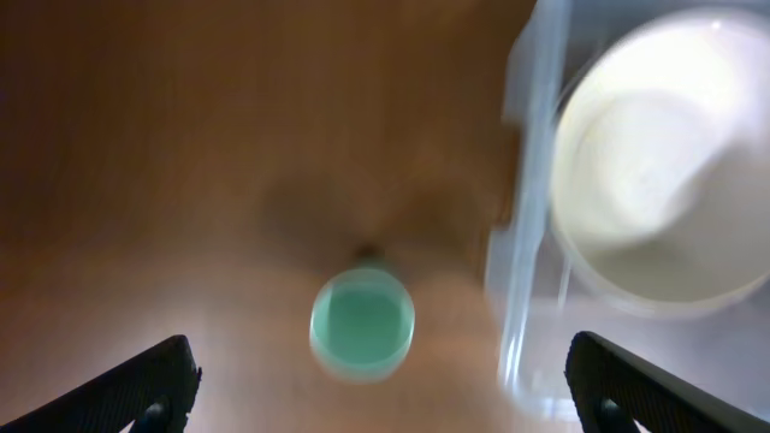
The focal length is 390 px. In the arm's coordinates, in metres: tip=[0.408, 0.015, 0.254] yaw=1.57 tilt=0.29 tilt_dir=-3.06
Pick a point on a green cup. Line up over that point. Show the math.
Green cup: pixel (362, 320)
Spot straight below the gripper: (393, 206)
Error right in the image ≈ -0.023 m
Error up in the image ≈ -0.089 m
Image right, in the arm's axes = (cos(yaw), sin(yaw)) = (cos(1.57), sin(1.57)) = (0.001, 1.000)
Image up, in the arm's axes = (-sin(yaw), cos(yaw)) = (-1.000, 0.001)
Move = error right × image right + error up × image up = -0.023 × (0.001, 1.000) + (-0.089) × (-1.000, 0.001) = (0.089, -0.023) m
New position = tip + move = (0.408, 0.015) + (0.089, -0.023) = (0.497, -0.008) m
Distance to move = √(0.089² + (-0.023)²) = 0.092 m
Lined up before moving (within 0.02 m)? 0.092 ≥ 0.02, so no
